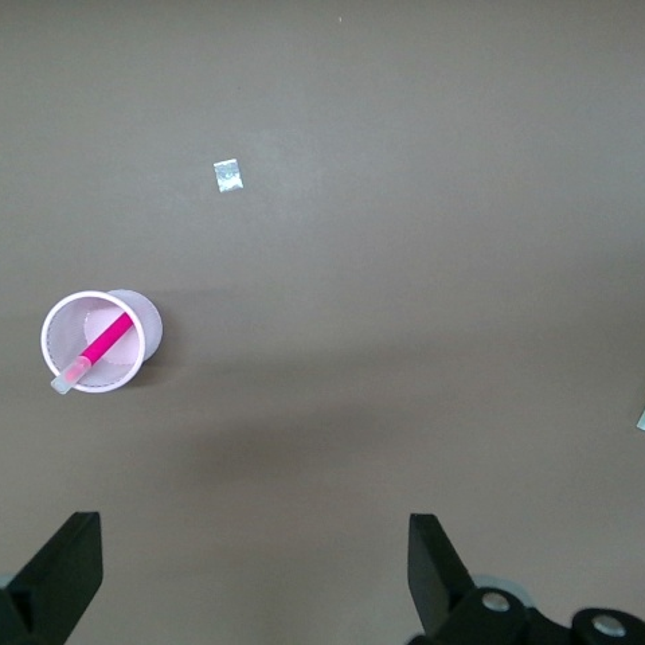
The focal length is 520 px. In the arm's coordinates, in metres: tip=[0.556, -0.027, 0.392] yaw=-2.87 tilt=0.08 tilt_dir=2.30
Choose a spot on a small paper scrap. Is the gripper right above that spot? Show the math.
Small paper scrap: at (227, 174)
Spot straight below the gripper: (267, 327)
Error right in the picture ≈ -0.036 m
Error up in the picture ≈ 0.158 m
Picture right, in the arm's axes = (cos(yaw), sin(yaw)) = (cos(-2.87), sin(-2.87)) = (-0.963, -0.268)
Picture up, in the arm's axes = (-sin(yaw), cos(yaw)) = (0.268, -0.963)
Move = error right · picture right + error up · picture up = -0.036 · (-0.963, -0.268) + 0.158 · (0.268, -0.963) = (0.077, -0.143) m
Goal = tip + move = (0.556, -0.027) + (0.077, -0.143) = (0.633, -0.170) m
Distance to move = √(0.077² + (-0.143)²) = 0.162 m
Lined up (within 0.02 m)? 0.162 ≥ 0.02, so no
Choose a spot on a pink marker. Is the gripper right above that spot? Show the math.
Pink marker: at (66, 379)
Spot straight below the gripper: (267, 327)
Error right in the picture ≈ -0.173 m
Error up in the picture ≈ -0.025 m
Picture right, in the arm's axes = (cos(yaw), sin(yaw)) = (cos(-2.87), sin(-2.87)) = (-0.963, -0.268)
Picture up, in the arm's axes = (-sin(yaw), cos(yaw)) = (0.268, -0.963)
Move = error right · picture right + error up · picture up = -0.173 · (-0.963, -0.268) + (-0.025) · (0.268, -0.963) = (0.160, 0.070) m
Goal = tip + move = (0.556, -0.027) + (0.160, 0.070) = (0.716, 0.043) m
Distance to move = √(0.160² + 0.070²) = 0.175 m
Lined up (within 0.02 m)? 0.175 ≥ 0.02, so no
